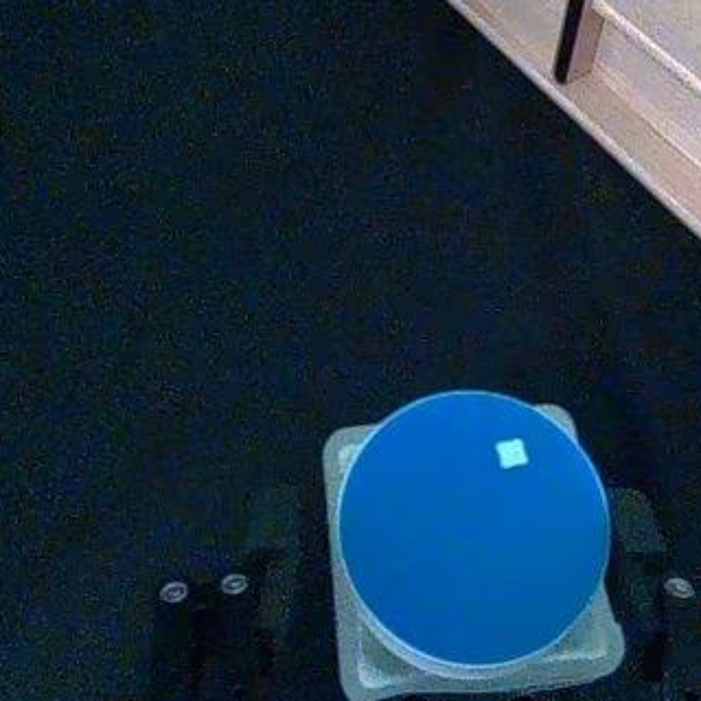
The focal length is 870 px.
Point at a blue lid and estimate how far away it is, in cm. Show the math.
Pixel: (472, 504)
Endpoints: (473, 393), (473, 667)
Apparent span = 667 − 393 = 274 px
Physical span ≈ 5.2 cm
Depth = focal length × physical span / apparent span = 870 × 5.2 / 274 = 16.5 cm
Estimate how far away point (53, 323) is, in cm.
24.9
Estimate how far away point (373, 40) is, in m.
0.31
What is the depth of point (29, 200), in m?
0.27
